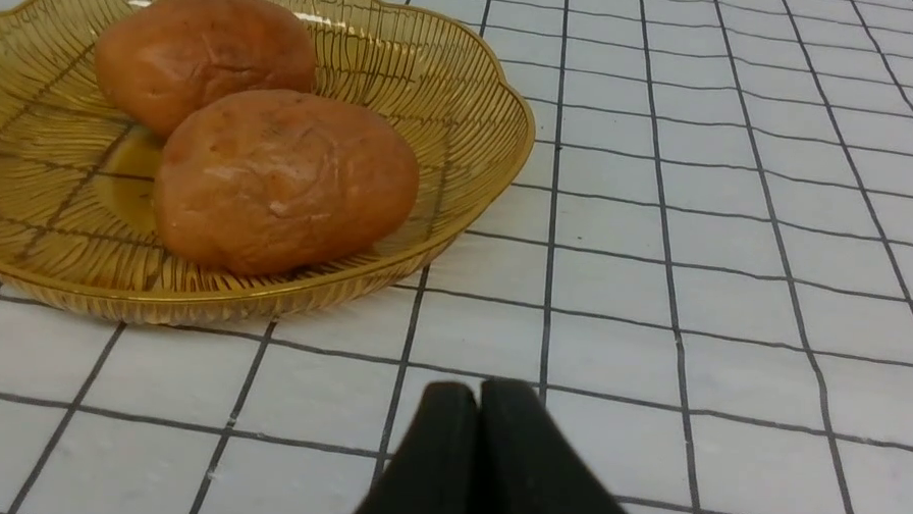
Q1. Can you estimate how long the potato at (286,190) is?
A. 43mm
B. 93mm
A1. B

Q2. teleop here, will the potato at (286,190) fit between the pads at 30mm open?
A. No
B. Yes
A2. A

Q3. Which one is farther, camera-wise: the amber plate at (9,161) or the potato at (286,190)?
A. the potato
B. the amber plate
A3. B

